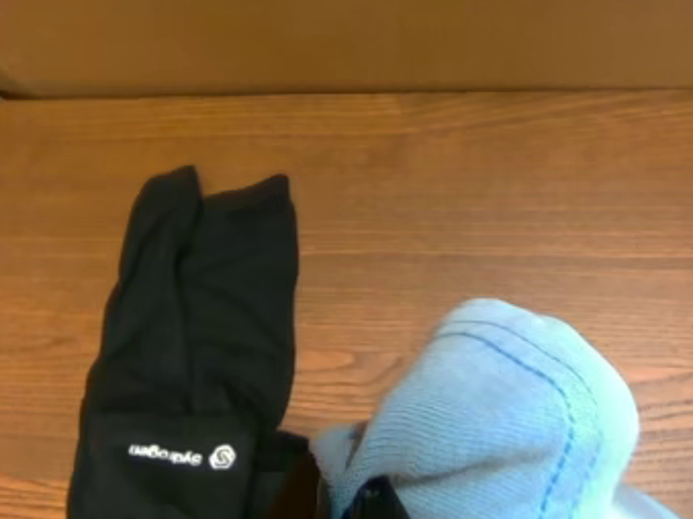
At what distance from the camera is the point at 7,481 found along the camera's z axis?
0.549 metres

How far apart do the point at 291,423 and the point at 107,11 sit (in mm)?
374

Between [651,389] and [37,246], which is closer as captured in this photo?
[651,389]

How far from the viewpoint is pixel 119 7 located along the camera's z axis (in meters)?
0.541

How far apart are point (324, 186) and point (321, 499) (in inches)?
21.28

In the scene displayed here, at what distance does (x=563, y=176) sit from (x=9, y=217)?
1.725 ft

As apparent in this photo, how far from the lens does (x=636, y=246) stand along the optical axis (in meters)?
0.551

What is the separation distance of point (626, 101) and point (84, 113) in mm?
530

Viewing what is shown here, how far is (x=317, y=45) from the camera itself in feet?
1.885

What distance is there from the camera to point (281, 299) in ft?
1.861

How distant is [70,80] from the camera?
2.187 feet

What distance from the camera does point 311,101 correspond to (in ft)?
2.128

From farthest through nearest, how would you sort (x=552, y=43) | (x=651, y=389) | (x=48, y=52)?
(x=48, y=52)
(x=552, y=43)
(x=651, y=389)

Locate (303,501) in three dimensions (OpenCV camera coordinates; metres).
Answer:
(-0.005, 0.028, 0.078)

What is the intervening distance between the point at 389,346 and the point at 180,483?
0.192 meters

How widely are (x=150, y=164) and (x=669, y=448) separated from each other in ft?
1.683

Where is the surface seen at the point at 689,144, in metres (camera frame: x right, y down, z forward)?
(0.299, -0.100, 0.578)

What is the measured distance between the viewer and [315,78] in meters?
0.629

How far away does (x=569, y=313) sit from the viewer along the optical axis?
538mm

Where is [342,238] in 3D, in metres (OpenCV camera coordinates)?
(-0.004, -0.019, 0.590)

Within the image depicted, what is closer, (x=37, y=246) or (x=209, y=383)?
(x=209, y=383)

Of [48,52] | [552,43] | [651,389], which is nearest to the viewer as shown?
[651,389]

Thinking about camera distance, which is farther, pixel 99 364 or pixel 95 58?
pixel 95 58
